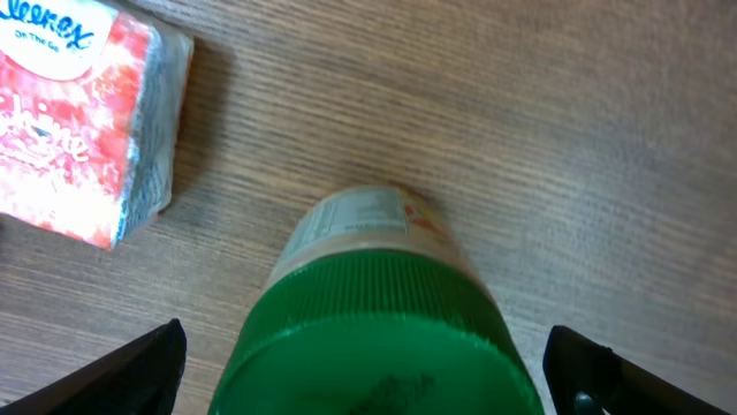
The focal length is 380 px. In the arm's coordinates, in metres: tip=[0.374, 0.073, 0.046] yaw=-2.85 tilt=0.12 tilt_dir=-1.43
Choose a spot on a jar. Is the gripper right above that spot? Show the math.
Jar: at (386, 311)
Going straight down, the gripper lands at: (362, 250)
Gap right in the picture: about 0.004 m
Gap up in the picture: about 0.024 m, ignoring height (the point only appears below the landing spot because of the viewpoint)
Picture right, in the arm's axes = (cos(yaw), sin(yaw)) = (cos(-2.85), sin(-2.85)) = (-0.958, -0.287)
Picture up, in the arm's axes = (-sin(yaw), cos(yaw)) = (0.287, -0.958)
Move = gap right * picture right + gap up * picture up = 0.004 * (-0.958, -0.287) + 0.024 * (0.287, -0.958) = (0.003, -0.024) m
New position = tip + move = (0.374, 0.073) + (0.003, -0.024) = (0.377, 0.049) m
Distance to move = sqrt(0.003^2 + (-0.024)^2) = 0.024 m
Lined up (within 0.02 m)? 0.024 >= 0.02, so no
